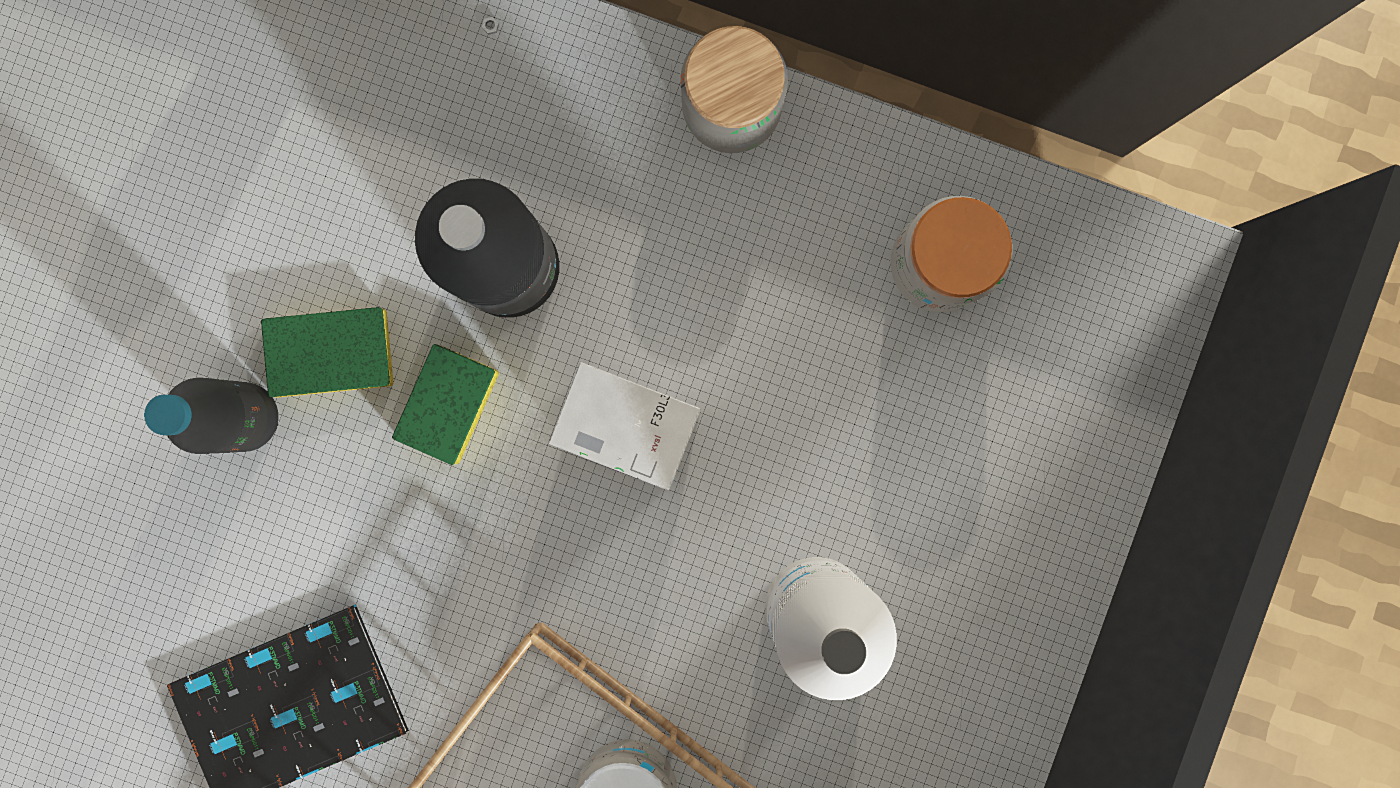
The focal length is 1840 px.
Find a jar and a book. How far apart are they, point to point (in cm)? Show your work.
Jar: pixel (733, 89), depth ≈ 144.9 cm
Book: pixel (289, 705), depth ≈ 155.4 cm
Gap across the image ≈ 62.7 cm
Depth gap = 155.4 − 144.9 = 10.5 cm
Straight-line distance = √(gap across the image² + depth gap²) = √(62.7² + 10.5²) = 63.6 cm
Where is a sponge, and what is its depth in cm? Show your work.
Location: (327, 352)
Edges: (264, 358), (389, 346)
Size in the image = √((389 − 264)² + (358 − 346)²) = 126 px
Actual size ≈ 10.6 cm
Depth = focal length × actual size / size in the image = 1840 × 10.6 / 126 = 154.8 cm
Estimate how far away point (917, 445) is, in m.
1.57
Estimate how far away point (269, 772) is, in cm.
155.3
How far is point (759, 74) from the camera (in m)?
1.45
